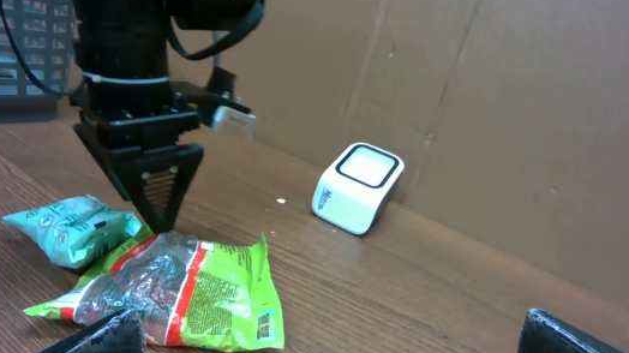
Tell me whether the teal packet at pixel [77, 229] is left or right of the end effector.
My answer: left.

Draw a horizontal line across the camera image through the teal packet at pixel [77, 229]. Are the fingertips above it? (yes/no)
No.

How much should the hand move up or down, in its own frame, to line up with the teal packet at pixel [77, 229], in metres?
The up/down offset of the teal packet at pixel [77, 229] from the tool axis, in the gripper's own frame, is 0.09 metres down.

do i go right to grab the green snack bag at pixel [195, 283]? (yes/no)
No

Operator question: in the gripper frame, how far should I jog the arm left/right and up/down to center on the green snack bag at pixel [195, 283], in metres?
Move 0.11 metres to the left and 0.13 metres down.

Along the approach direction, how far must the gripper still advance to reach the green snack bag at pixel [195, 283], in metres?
About 0.18 metres.

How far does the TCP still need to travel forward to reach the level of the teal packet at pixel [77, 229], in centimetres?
Looks like 20 centimetres.

